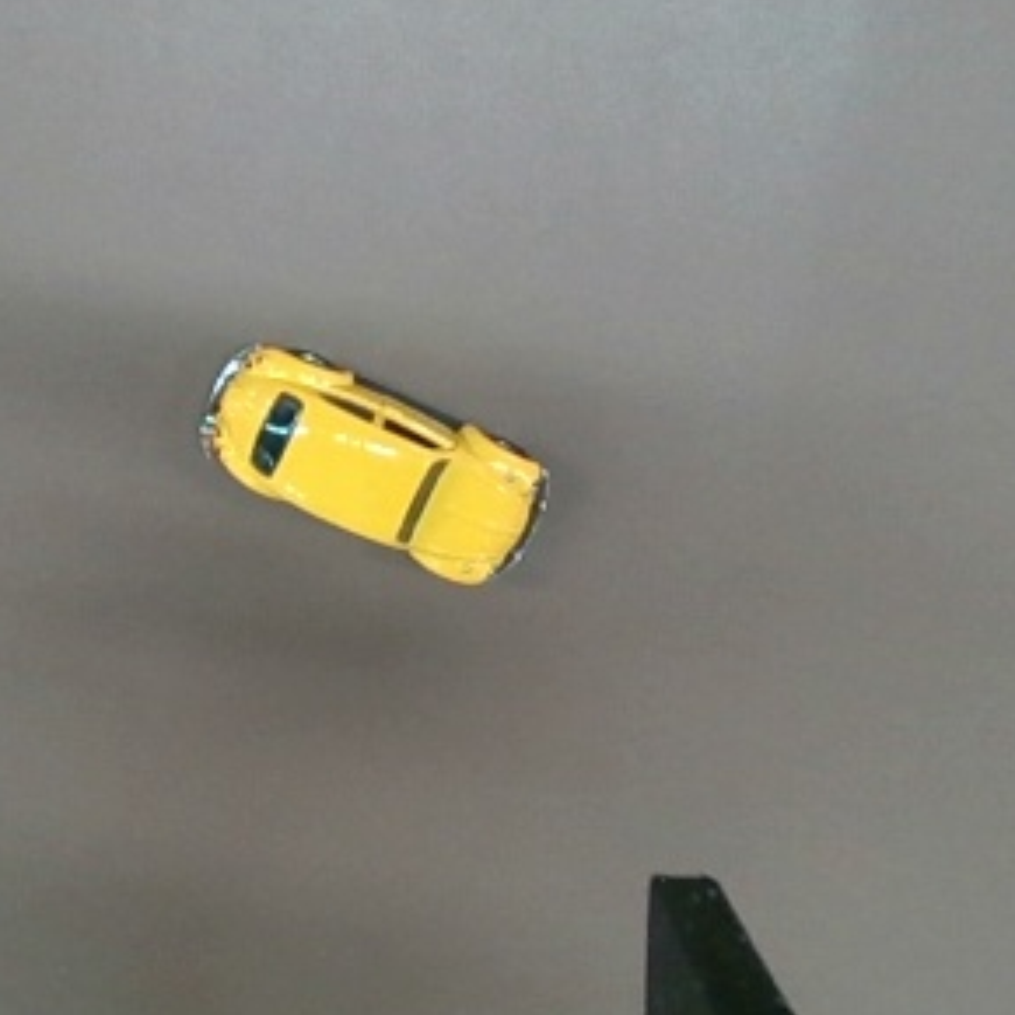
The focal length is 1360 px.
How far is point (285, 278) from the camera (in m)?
0.43
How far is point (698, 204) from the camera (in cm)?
42.4
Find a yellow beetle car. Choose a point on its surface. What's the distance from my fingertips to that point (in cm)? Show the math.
Where the fingertips would meet: at (251, 906), depth ≈ 16.4 cm
Yellow beetle car: at (306, 432), depth ≈ 40.6 cm
Ahead = object depth - fingertip depth = 40.6 - 16.4 = 24.2 cm
Right of the fingertips ≈ 0.1 cm
Down from the fingertips ≈ -5.1 cm
Total distance = sqrt(ahead^2 + right^2 + down^2) = sqrt(24.2^2 + 0.1^2 + (-5.1)^2) = 24.7 cm
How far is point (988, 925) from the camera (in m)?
0.47
